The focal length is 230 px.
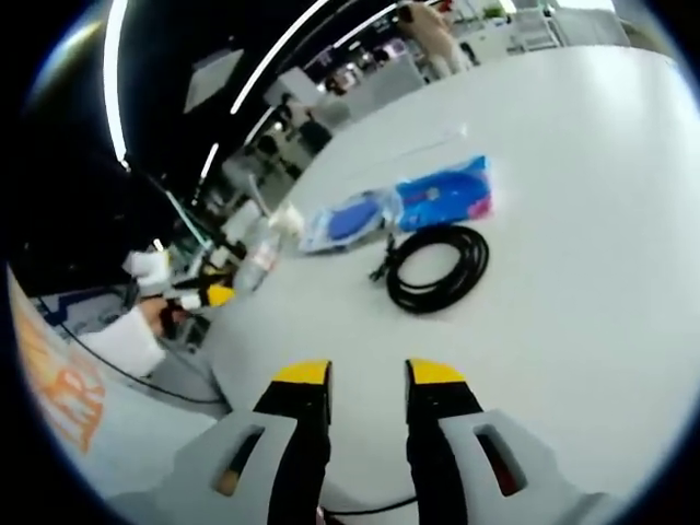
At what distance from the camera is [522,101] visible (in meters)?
0.298

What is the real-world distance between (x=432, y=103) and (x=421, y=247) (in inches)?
21.49

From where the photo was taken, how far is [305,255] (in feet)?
1.464

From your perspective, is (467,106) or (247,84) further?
(247,84)

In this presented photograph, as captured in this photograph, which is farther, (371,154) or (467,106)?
(371,154)

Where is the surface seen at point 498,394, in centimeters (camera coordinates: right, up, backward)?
(9.7, -10.0, -12.4)

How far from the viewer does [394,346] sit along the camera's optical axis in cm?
20.8

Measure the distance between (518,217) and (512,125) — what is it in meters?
0.213

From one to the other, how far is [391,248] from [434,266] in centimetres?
5.6

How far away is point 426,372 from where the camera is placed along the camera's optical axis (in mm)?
90

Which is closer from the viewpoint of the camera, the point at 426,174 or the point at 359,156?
the point at 426,174

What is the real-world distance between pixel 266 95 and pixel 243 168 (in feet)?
5.072

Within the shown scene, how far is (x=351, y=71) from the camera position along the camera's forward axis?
103.51 inches

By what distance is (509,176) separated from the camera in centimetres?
23.3

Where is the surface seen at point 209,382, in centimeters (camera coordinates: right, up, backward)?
(-37.0, -30.5, -40.6)

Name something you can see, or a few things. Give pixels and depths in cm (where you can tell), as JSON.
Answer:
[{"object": "blue packet", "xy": [448, 194], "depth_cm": 27.1}, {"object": "disc bag", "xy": [348, 219], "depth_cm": 39.5}, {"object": "cable", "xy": [438, 268]}]

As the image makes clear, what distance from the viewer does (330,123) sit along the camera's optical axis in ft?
8.126

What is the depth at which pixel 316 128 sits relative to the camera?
3.173 meters
